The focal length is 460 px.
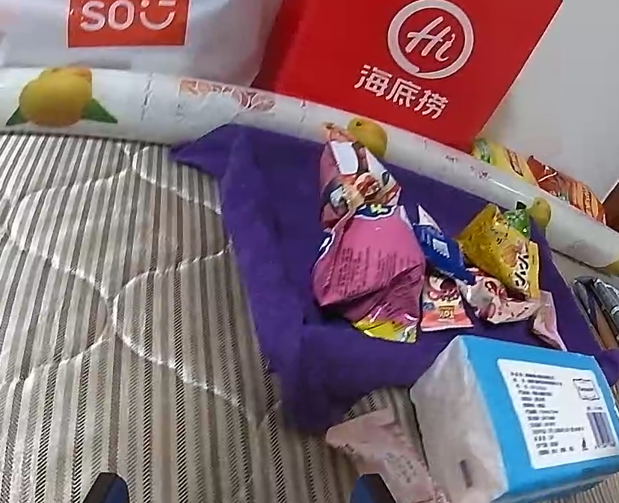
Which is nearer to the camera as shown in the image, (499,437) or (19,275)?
(499,437)

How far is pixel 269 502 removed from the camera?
184mm

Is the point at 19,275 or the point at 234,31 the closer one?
the point at 19,275

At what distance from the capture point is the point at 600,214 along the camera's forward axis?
0.664m

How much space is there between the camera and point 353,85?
41.7cm

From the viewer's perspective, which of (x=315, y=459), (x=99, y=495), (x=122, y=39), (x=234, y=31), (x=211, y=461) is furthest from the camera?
(x=234, y=31)

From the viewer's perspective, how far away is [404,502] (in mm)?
184

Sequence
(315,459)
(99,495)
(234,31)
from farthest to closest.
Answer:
(234,31)
(315,459)
(99,495)

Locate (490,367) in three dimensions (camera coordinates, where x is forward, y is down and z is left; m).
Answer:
(0.225, 0.056, -0.098)

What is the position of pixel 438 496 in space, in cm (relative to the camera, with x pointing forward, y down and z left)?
(19.8, 11.6, -6.8)

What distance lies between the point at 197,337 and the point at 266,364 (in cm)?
4.0

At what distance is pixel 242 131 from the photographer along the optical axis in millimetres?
338

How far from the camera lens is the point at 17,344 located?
18.9 centimetres

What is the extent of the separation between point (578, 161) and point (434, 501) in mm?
701

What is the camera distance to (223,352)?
236 mm

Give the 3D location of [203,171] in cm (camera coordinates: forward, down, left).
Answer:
(35.2, -6.4, 8.0)

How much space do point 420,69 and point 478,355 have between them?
0.292 m

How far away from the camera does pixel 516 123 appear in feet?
2.032

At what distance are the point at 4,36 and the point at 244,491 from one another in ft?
1.197

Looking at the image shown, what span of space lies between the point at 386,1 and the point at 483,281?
0.249m

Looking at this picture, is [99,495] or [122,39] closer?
[99,495]

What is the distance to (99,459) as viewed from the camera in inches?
6.56

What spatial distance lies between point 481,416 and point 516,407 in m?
0.022
